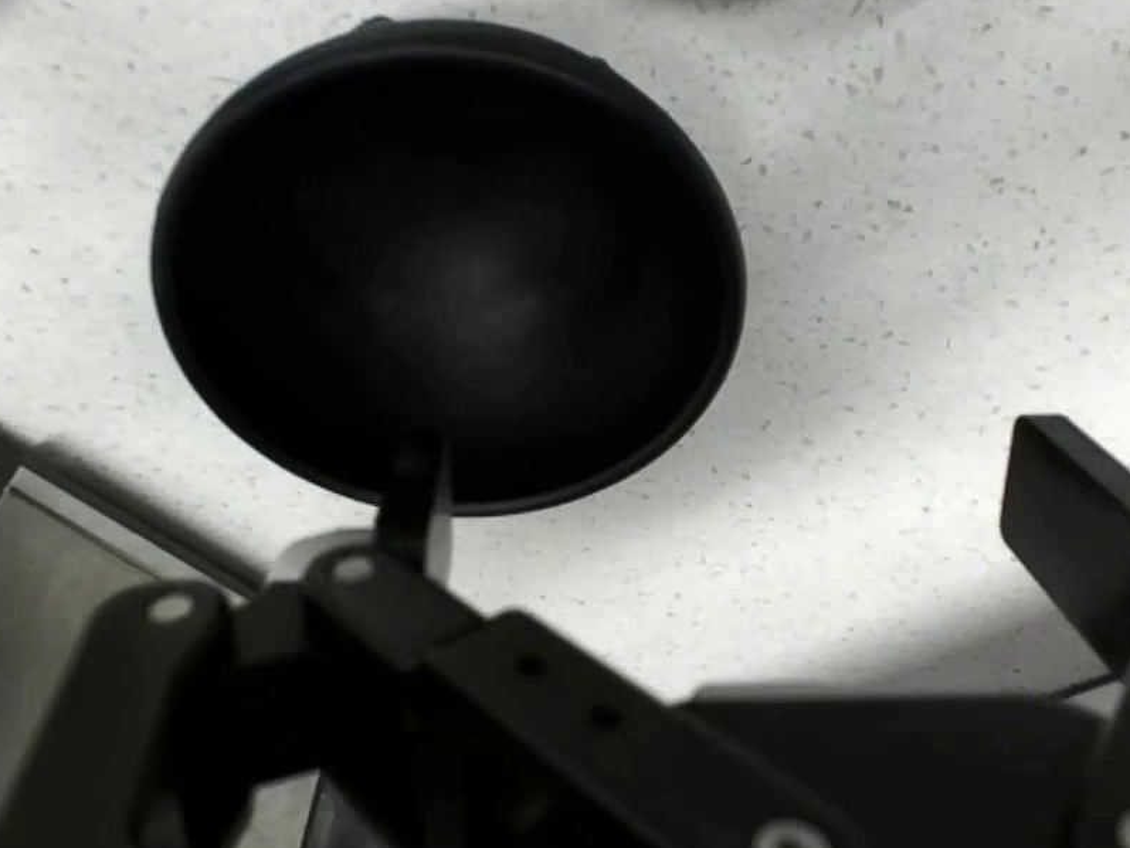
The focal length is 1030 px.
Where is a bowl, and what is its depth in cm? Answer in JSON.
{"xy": [468, 287], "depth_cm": 26.5}
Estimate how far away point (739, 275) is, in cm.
21.0
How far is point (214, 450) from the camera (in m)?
0.330
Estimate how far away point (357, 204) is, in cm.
24.6
